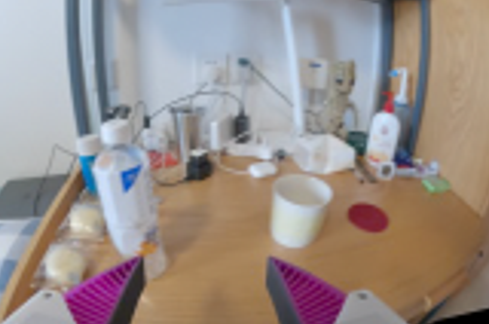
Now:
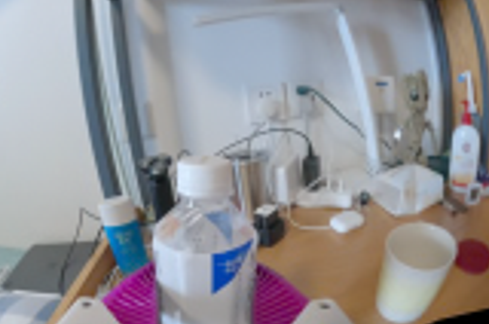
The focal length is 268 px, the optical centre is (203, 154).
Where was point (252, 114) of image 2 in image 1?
[198, 76]
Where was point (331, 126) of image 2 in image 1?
[265, 94]
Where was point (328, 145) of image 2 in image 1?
[261, 108]
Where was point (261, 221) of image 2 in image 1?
[194, 161]
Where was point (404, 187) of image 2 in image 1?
[315, 151]
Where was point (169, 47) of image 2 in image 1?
[137, 16]
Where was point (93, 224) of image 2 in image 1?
[65, 158]
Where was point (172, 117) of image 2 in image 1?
[134, 74]
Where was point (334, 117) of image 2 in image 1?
[266, 87]
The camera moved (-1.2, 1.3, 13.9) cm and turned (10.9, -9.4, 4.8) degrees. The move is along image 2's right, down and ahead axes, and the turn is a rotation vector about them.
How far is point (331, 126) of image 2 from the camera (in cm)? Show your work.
In image 1: (265, 94)
Lens distortion: too large to triangulate
Estimated depth ≈ 55.6 cm
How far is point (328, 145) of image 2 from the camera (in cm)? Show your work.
In image 1: (261, 108)
Lens distortion: too large to triangulate
Estimated depth ≈ 56.6 cm
